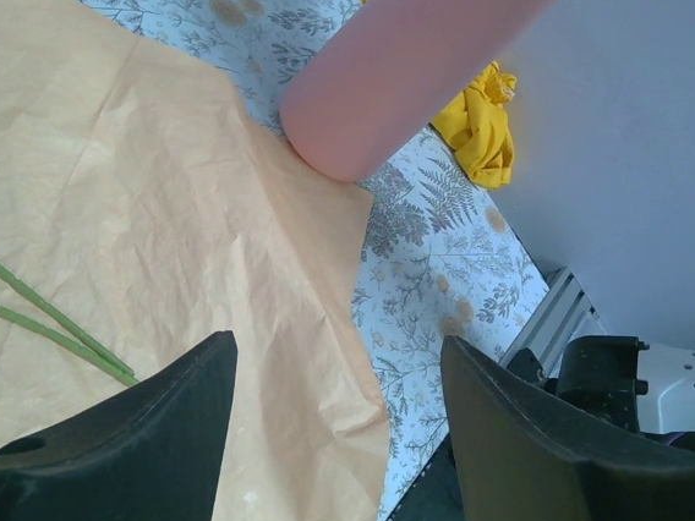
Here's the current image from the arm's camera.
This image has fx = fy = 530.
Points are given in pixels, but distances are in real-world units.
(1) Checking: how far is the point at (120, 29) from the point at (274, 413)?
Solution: Around 34.2 centimeters.
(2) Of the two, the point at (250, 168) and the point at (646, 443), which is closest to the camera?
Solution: The point at (646, 443).
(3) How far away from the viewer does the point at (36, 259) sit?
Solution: Around 33.1 centimeters.
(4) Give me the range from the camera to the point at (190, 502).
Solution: Around 10.3 centimeters.
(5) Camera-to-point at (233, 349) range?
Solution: Around 14.6 centimeters.
